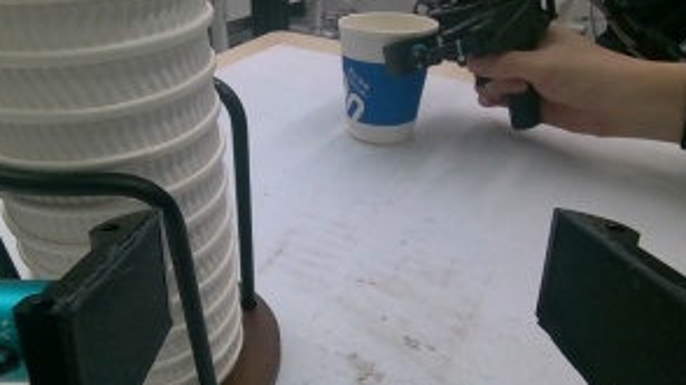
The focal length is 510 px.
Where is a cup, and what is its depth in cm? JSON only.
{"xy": [383, 92], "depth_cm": 40.2}
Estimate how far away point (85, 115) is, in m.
0.130
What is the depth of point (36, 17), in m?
0.116
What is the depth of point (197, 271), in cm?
18.1
